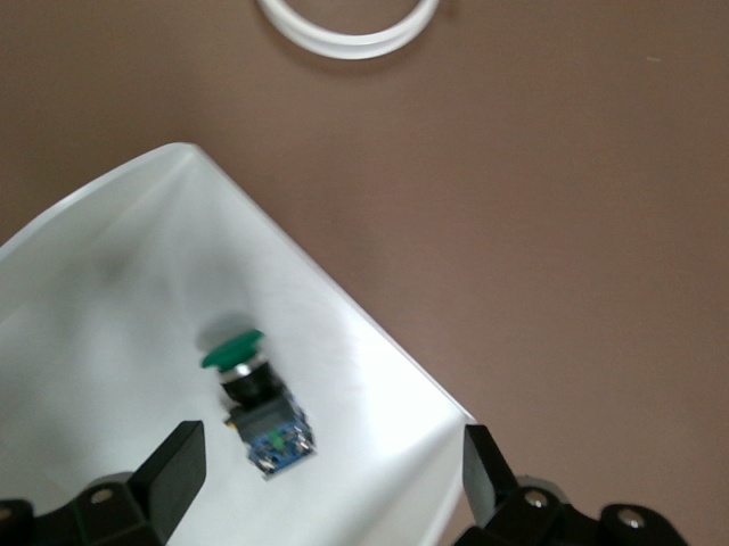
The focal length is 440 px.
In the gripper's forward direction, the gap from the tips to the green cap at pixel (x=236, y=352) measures 118 mm.
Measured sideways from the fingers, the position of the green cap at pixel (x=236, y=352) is 72 mm to the left.
